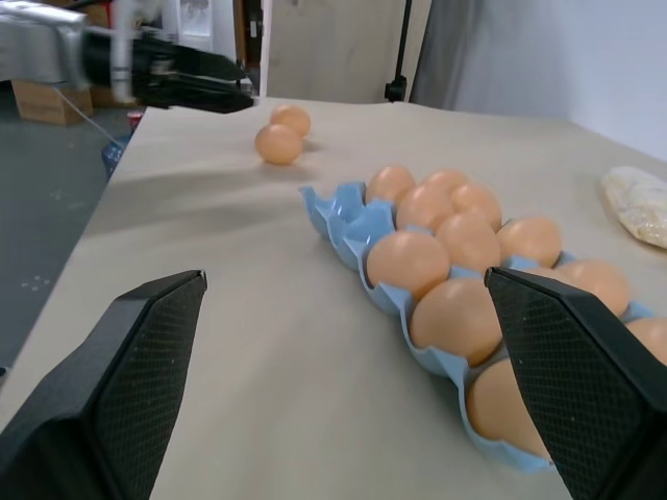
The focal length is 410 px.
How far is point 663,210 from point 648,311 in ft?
0.71

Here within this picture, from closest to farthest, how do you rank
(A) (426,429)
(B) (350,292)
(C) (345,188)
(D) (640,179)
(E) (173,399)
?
(E) (173,399) → (A) (426,429) → (B) (350,292) → (C) (345,188) → (D) (640,179)

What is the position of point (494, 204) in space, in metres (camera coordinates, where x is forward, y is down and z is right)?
(0.312, -0.034, 0.127)

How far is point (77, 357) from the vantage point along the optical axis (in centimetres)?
6.3

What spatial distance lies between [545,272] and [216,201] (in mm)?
254

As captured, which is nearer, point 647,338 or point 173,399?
point 173,399

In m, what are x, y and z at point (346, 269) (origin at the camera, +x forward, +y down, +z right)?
(0.290, 0.014, 0.013)

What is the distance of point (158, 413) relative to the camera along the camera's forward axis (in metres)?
0.07

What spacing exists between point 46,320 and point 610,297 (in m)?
0.31

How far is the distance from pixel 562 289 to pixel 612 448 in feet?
0.09

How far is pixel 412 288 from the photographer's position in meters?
0.22

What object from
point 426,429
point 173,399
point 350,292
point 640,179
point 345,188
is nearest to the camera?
point 173,399

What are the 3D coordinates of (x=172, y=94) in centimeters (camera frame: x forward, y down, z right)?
(32.8, -12.4, -12.5)

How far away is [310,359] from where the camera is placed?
215mm

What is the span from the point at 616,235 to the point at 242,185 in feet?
1.21

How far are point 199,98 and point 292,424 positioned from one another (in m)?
0.27

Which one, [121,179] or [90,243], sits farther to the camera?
[121,179]

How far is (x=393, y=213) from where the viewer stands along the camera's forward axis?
303 mm

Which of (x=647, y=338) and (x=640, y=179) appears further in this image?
(x=640, y=179)

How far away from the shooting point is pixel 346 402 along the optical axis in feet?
0.64

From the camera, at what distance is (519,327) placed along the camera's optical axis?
8.8 cm

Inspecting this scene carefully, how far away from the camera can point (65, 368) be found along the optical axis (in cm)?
6.2

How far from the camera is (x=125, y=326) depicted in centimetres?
6.8
